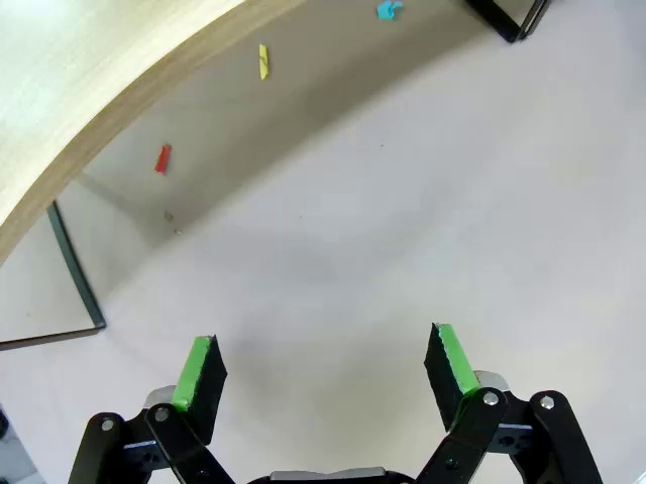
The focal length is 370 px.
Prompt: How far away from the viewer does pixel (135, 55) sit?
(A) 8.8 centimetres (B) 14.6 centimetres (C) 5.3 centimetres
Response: A

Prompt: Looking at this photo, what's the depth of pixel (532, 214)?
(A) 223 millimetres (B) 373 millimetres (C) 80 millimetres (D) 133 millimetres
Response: A

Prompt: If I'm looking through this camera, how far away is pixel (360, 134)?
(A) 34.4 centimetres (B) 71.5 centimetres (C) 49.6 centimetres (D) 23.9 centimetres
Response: D

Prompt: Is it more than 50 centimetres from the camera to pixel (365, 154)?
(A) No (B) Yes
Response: A

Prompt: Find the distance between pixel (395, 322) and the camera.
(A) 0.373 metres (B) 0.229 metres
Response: B

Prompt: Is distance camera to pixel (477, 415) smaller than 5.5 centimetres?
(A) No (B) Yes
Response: A

